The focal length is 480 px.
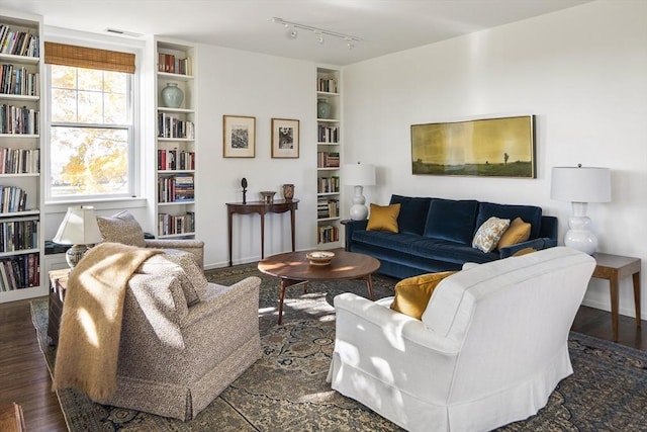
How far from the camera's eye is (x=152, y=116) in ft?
17.3

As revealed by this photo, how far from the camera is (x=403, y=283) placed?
2342mm

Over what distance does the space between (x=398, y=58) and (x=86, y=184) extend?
3.92 m

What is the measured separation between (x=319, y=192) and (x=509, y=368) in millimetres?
4678

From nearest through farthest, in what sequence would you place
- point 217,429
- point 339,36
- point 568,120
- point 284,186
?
point 217,429 < point 568,120 < point 339,36 < point 284,186

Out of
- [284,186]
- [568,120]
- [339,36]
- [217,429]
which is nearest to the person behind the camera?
[217,429]

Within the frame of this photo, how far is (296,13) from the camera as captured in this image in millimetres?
4391

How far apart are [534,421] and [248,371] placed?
1606 mm

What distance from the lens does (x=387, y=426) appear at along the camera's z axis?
236 centimetres

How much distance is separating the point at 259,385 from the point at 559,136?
3.46 meters

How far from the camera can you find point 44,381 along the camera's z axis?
285cm

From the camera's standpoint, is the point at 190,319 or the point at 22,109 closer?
the point at 190,319

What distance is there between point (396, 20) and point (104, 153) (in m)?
3.41

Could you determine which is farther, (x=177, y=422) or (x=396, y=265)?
(x=396, y=265)

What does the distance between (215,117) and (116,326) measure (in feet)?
12.4

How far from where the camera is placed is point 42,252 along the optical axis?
180 inches

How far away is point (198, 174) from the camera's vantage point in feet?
18.5

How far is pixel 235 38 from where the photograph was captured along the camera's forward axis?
5.31m

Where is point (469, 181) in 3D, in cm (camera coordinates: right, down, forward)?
(159, -37, 524)

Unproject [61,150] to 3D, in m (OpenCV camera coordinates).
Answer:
(-2.73, -0.68, 5.03)

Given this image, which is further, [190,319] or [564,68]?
[564,68]

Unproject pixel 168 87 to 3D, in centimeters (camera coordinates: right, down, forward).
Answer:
(-173, -143, 538)

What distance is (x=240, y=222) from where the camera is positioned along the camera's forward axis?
19.9ft
